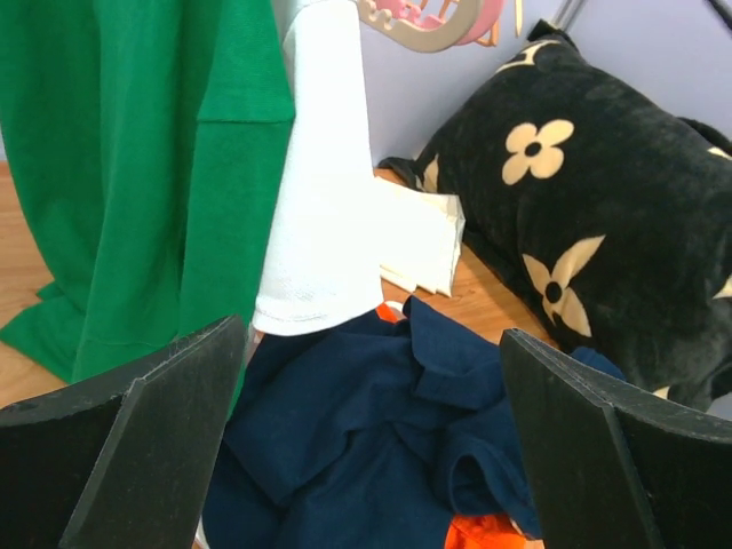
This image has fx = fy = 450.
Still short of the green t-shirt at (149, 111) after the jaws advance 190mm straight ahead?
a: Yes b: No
b
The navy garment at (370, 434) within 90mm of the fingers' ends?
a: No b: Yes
a
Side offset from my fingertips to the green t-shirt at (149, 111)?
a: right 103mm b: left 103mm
b
